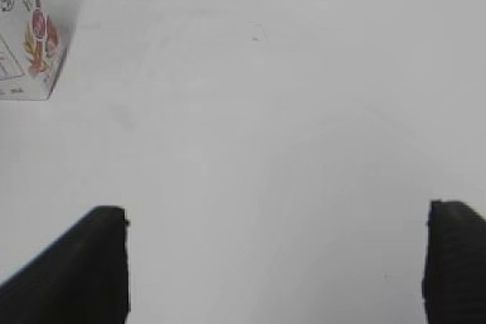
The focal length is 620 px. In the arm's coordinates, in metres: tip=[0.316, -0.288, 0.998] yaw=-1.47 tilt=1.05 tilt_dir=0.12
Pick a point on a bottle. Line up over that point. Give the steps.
Bottle: pixel (3, 29)
Where the gripper would land: below the image
Error right in the image: about -0.176 m
Error up in the image: about 0.232 m
Image right, in the arm's axes = (cos(yaw), sin(yaw)) = (cos(-1.47), sin(-1.47)) = (0.101, -0.995)
Image up, in the arm's axes = (-sin(yaw), cos(yaw)) = (0.995, 0.101)
Move = error right * image right + error up * image up = -0.176 * (0.101, -0.995) + 0.232 * (0.995, 0.101) = (0.213, 0.199) m
Target = tip + move = (0.316, -0.288) + (0.213, 0.199) = (0.529, -0.089) m
Length of the move = sqrt(0.213^2 + 0.199^2) = 0.291 m
Lined up to begin with (within 0.02 m)? 0.291 >= 0.02, so no
